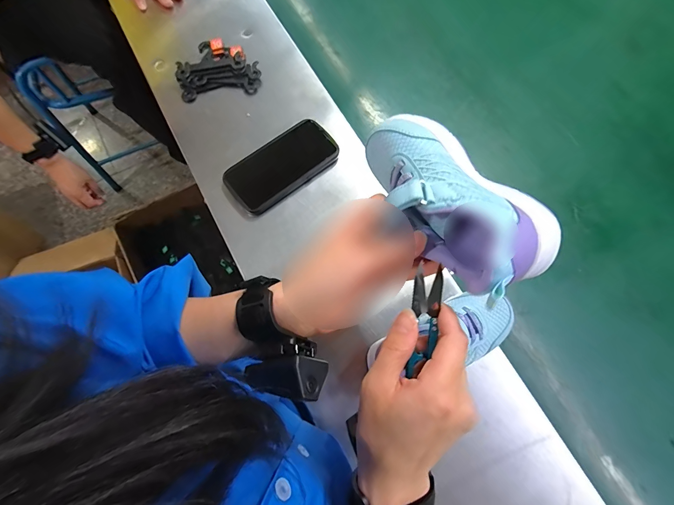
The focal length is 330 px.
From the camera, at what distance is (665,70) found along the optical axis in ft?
1.807

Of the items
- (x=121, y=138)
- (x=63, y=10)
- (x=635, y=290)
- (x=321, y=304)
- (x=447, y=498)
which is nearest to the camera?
(x=321, y=304)

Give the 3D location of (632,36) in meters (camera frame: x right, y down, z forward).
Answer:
(0.506, -0.370, 0.568)

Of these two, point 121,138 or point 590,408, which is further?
point 121,138

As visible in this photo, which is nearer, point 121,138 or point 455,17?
point 455,17

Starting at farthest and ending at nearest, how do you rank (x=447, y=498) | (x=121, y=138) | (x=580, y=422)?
(x=121, y=138) → (x=580, y=422) → (x=447, y=498)

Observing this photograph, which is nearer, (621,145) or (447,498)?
(447,498)

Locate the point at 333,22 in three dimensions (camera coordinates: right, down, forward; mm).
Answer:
(-7, -413, 595)

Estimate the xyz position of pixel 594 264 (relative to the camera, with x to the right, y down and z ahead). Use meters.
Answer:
(0.368, 0.018, 0.474)

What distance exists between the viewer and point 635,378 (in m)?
0.418

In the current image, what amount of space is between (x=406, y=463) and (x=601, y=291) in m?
0.413

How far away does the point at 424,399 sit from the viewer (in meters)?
0.208

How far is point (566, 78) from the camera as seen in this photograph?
0.552 meters

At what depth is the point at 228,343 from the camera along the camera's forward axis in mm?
267

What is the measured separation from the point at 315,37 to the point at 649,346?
68.8cm

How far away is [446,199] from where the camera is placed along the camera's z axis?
22.7cm

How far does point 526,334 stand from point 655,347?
166 mm

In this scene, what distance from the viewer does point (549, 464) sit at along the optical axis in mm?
377

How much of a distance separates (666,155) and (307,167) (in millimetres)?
554

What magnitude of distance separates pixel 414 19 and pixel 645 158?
1.438ft

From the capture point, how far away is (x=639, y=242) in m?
0.484

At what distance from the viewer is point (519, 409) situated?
0.393 m

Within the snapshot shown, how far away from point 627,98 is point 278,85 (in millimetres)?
562
